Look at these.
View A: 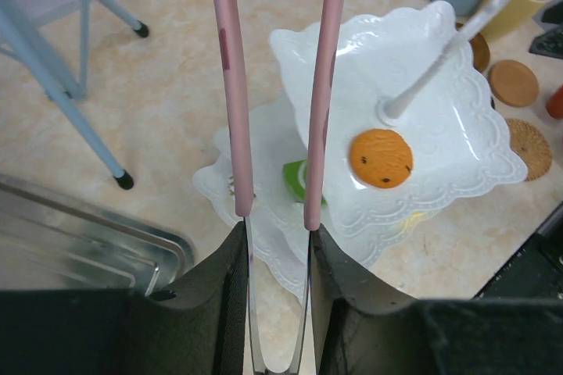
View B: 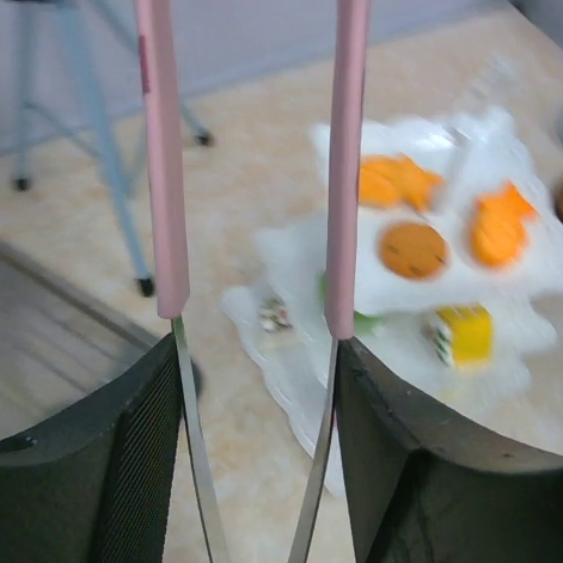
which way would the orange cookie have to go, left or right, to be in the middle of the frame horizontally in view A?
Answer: left
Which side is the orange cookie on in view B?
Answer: right
